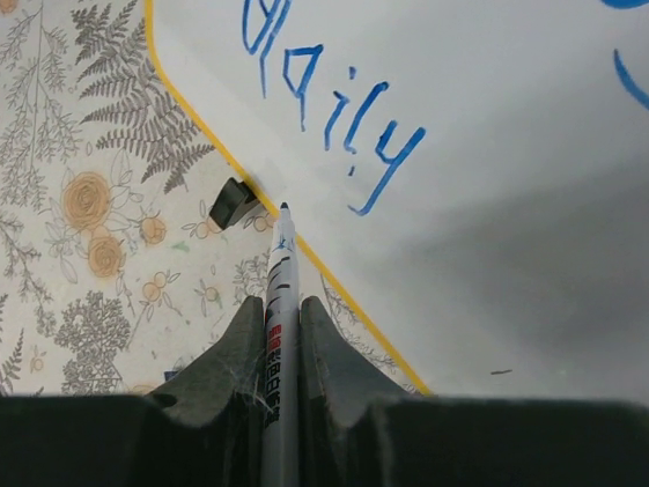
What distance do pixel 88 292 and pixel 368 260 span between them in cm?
20.1

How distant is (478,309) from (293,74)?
4.50 inches

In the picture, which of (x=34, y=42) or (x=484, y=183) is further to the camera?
(x=34, y=42)

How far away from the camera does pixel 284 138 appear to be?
0.737 ft

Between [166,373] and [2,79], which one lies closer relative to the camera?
[166,373]

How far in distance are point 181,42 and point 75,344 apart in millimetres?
205

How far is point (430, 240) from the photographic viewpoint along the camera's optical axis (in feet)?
0.616

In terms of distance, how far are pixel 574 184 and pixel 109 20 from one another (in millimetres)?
318

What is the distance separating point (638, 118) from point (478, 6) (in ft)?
0.157

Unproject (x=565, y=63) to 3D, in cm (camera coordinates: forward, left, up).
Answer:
(12.5, -5.8, 4.4)

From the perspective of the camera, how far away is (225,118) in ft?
0.836

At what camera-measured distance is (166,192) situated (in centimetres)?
31.0

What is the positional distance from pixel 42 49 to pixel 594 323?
37.8 cm

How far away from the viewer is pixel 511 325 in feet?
0.587

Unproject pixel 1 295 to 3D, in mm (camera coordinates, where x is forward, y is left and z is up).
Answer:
(336, 229, -37)

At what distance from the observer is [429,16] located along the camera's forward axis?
14.4cm

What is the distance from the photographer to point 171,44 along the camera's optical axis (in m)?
0.257

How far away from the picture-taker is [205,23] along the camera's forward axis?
0.225 meters

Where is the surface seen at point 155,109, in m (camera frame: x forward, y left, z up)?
(0.316, 0.110, 0.087)

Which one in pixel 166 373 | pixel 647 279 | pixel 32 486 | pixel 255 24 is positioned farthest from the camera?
pixel 166 373

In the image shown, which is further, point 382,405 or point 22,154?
point 22,154

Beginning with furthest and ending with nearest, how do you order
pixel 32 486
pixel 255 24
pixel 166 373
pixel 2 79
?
pixel 2 79
pixel 166 373
pixel 255 24
pixel 32 486

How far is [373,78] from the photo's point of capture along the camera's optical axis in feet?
0.558
